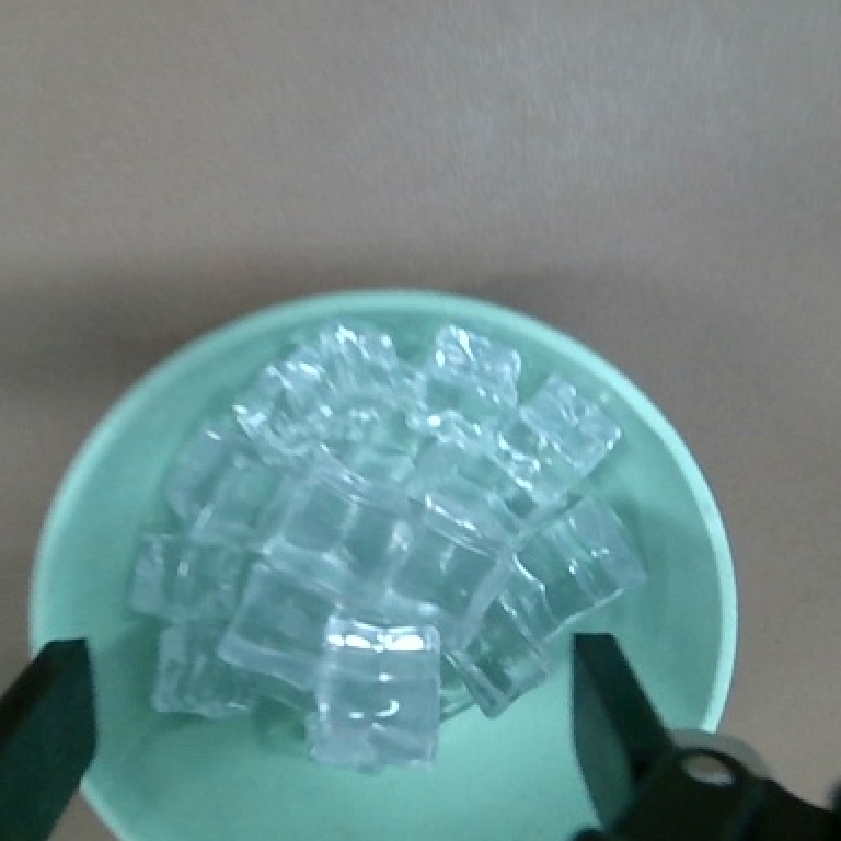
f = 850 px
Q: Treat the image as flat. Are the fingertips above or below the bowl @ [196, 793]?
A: above
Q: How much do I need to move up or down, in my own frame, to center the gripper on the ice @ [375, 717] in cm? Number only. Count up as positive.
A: -2.6
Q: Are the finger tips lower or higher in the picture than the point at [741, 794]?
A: higher
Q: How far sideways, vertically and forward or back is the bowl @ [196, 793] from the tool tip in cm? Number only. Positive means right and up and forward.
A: (-3.0, -3.8, 1.3)
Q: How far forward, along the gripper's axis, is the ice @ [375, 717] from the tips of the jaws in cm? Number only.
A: 2.3
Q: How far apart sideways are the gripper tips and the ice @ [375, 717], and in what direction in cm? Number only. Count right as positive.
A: 0.8
